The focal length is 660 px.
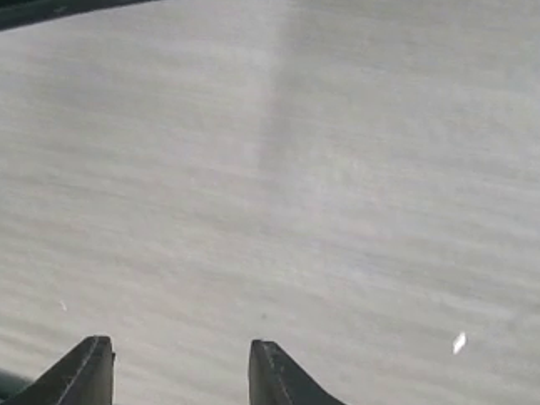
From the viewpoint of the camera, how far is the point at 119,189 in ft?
0.985

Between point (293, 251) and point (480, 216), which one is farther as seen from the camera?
point (293, 251)

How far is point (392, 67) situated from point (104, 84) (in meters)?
0.119

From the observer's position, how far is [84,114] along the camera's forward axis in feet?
0.954

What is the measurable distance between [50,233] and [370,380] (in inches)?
6.71

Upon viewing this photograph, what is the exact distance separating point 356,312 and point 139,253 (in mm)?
105

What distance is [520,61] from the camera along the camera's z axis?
0.811 feet

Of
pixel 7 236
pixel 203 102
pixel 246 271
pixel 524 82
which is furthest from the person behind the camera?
pixel 7 236

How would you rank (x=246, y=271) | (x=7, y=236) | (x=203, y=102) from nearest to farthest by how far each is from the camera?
(x=203, y=102)
(x=246, y=271)
(x=7, y=236)

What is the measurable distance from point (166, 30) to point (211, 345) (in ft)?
0.488

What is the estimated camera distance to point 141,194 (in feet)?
0.978

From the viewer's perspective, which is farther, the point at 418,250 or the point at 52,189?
the point at 52,189

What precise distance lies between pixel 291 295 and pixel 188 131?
0.087 metres

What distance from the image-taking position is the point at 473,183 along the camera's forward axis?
0.871ft

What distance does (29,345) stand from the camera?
1.138ft

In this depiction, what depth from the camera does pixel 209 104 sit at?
276mm

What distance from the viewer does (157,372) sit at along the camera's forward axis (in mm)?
333

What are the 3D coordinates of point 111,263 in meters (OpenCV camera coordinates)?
(-0.078, 0.030, 0.315)

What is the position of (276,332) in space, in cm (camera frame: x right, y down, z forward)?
(0.3, 6.1, 30.9)

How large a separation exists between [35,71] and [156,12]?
6.4 cm

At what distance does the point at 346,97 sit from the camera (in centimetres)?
26.4

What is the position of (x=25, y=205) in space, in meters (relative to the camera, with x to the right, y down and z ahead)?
(-0.121, 0.001, 0.314)
